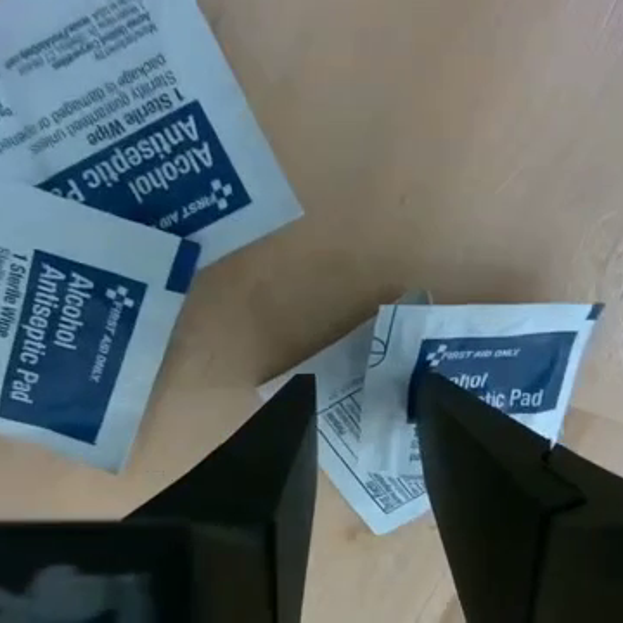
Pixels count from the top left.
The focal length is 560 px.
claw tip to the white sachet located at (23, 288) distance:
2.6 inches
